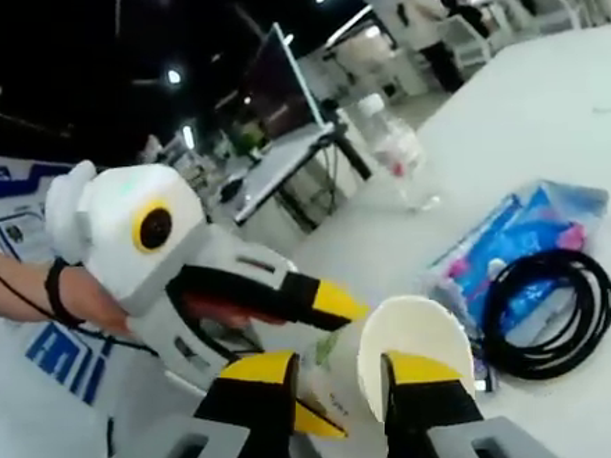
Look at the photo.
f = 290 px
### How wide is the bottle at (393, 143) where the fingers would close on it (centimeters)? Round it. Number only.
6

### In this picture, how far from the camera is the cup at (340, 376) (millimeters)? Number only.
103

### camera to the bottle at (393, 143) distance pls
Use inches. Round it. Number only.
14

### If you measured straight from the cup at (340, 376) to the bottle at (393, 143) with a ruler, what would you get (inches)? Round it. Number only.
12

